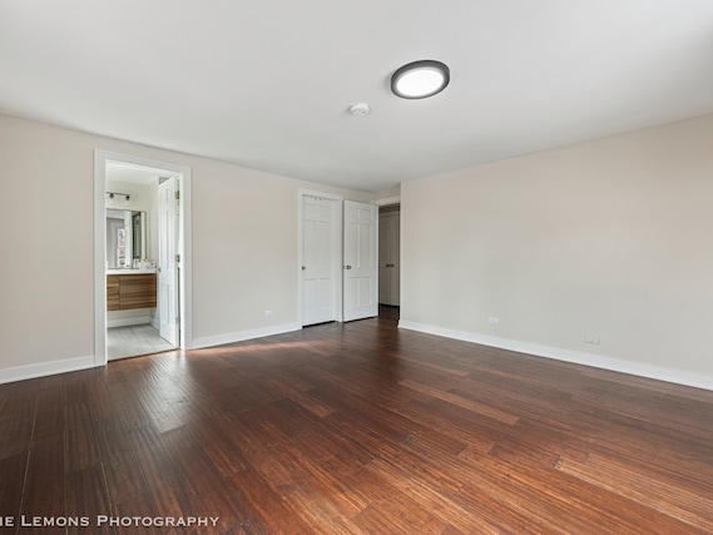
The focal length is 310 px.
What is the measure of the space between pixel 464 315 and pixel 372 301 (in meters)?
2.06

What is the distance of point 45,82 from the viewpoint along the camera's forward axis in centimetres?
210

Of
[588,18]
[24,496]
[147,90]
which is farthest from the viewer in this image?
[147,90]

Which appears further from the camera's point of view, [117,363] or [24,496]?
[117,363]

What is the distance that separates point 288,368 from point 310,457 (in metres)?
1.49

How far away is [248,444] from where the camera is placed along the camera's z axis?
1.90 m

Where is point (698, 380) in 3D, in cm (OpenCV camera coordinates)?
(309, 103, 299)

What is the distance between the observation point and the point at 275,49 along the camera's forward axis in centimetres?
184

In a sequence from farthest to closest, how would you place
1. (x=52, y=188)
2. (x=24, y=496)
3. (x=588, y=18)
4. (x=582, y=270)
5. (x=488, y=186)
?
1. (x=488, y=186)
2. (x=582, y=270)
3. (x=52, y=188)
4. (x=588, y=18)
5. (x=24, y=496)

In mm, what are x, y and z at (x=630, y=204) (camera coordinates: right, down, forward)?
(2768, -635, 3307)

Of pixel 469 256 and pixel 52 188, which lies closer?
pixel 52 188

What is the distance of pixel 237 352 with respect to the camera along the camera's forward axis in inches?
146

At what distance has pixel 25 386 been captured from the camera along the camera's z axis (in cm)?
258

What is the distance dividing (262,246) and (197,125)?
76.0 inches

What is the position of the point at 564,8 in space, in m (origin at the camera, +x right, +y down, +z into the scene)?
(1.04, -1.30, 1.62)

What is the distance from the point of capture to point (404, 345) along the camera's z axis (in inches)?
165

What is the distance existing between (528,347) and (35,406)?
193 inches

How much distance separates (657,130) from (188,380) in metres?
5.09

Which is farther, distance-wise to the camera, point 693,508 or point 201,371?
point 201,371

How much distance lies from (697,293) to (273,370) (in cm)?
406

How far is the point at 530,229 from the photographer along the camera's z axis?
3.95 metres

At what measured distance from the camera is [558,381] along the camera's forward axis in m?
3.06

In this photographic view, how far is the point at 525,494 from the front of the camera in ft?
5.20
